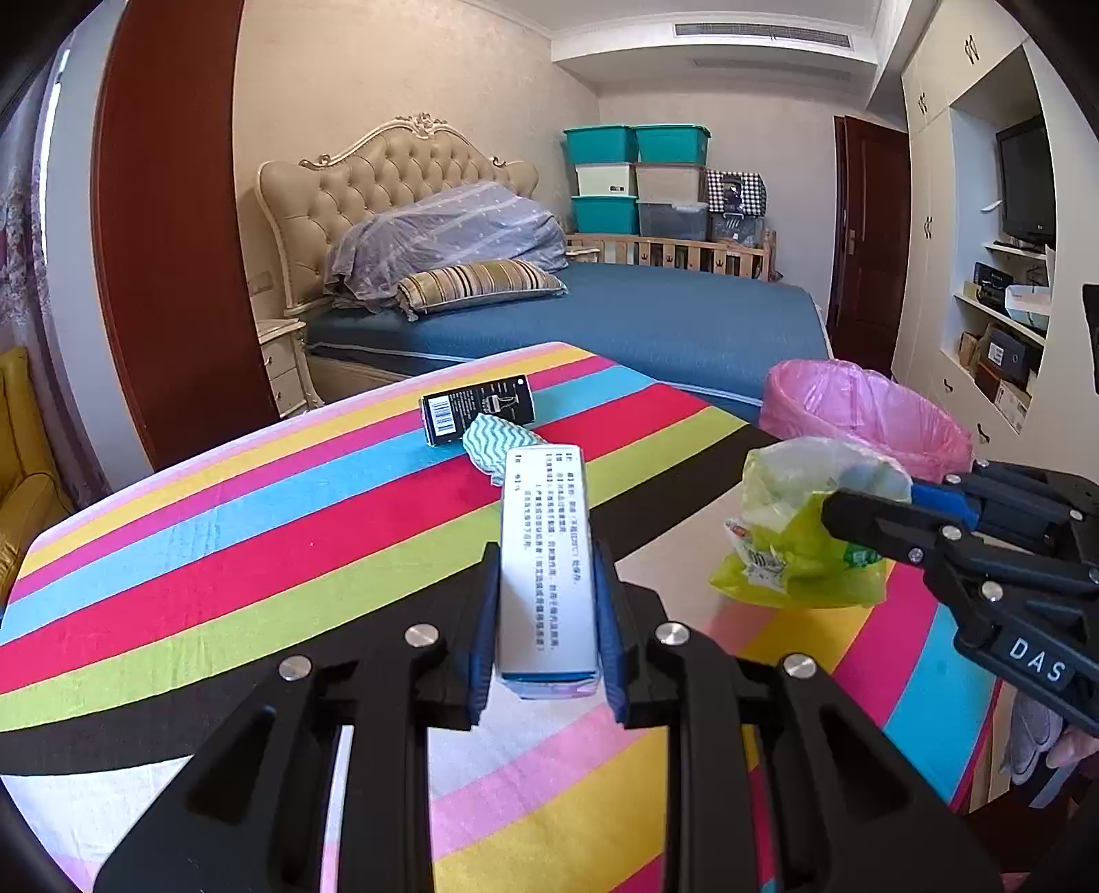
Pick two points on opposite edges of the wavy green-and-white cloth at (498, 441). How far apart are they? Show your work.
Actual span: about 3.9 cm
Opposite edges: (474, 466), (515, 425)
Apparent span = sqrt((515 - 474)^2 + (466 - 425)^2) = 58 px
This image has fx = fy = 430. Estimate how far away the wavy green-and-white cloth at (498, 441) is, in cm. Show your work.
Depth = focal length * actual span / apparent span = 430 * 3.9 / 58 = 28.9 cm
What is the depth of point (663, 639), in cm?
7.5
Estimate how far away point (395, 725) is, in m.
0.054
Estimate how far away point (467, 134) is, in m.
2.147
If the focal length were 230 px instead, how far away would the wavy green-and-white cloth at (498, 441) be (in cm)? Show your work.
Depth = focal length * actual span / apparent span = 230 * 3.9 / 58 = 15.5 cm
